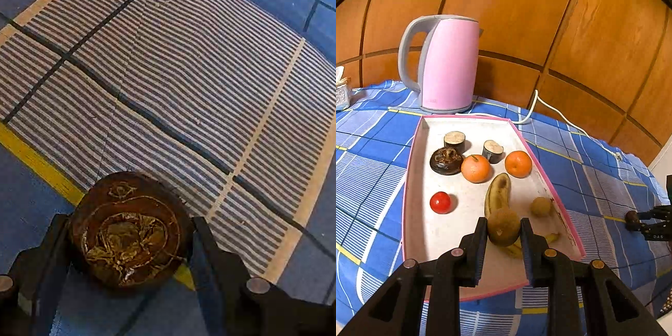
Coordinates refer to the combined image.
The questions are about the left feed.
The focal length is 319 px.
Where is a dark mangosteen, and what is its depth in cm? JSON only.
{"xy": [130, 239], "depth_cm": 10.1}
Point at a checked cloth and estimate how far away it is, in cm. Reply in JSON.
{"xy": [187, 11], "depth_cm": 16.7}
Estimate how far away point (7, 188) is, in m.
0.124
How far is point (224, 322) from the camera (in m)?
0.067
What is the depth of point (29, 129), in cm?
13.4
